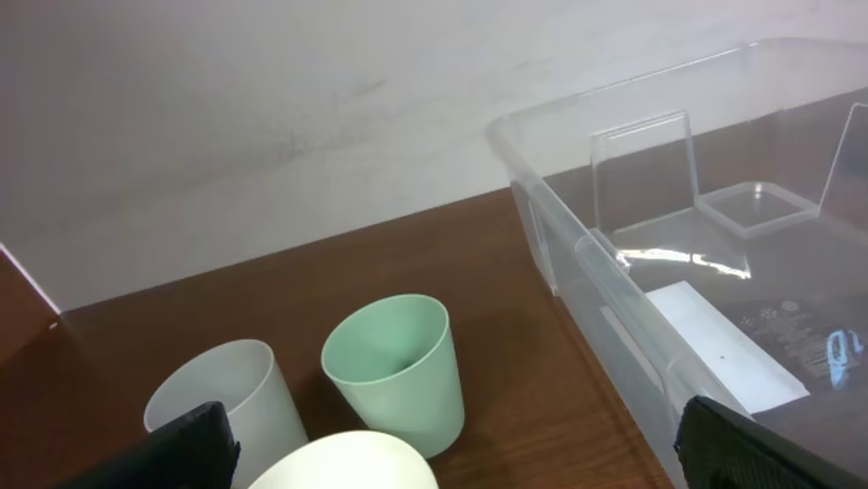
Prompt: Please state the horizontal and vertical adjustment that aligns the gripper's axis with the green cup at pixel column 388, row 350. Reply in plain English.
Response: The in-plane displacement from the gripper axis to the green cup at pixel column 388, row 350 amounts to 5 cm to the left and 12 cm down.

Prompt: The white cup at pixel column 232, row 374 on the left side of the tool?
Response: yes

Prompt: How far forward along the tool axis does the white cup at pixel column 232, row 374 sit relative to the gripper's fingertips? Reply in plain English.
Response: In the gripper's forward direction, the gap from the tips to the white cup at pixel column 232, row 374 measures 18 cm.

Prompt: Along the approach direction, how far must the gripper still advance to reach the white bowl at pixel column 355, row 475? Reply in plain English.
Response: Moving straight along its axis, the tool tip reaches the level of the white bowl at pixel column 355, row 475 after 11 cm.

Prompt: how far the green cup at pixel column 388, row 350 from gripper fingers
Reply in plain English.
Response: The separation between the fingertips and the green cup at pixel column 388, row 350 measures 23 cm.

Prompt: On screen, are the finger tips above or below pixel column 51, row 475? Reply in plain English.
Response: The finger tips appear above pixel column 51, row 475 in the picture.

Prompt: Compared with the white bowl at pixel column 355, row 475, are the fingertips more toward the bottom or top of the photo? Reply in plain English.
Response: The fingertips are nearer the top of the photo than the white bowl at pixel column 355, row 475.

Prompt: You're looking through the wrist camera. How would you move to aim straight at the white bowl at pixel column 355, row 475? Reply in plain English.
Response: Getting the TCP in line with the white bowl at pixel column 355, row 475 takes 6 cm to the left and 16 cm down.

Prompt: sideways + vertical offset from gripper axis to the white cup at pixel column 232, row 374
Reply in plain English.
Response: In the gripper frame, pointing the fingers straight at the white cup at pixel column 232, row 374 calls for a shift of 16 cm to the left and 14 cm down.

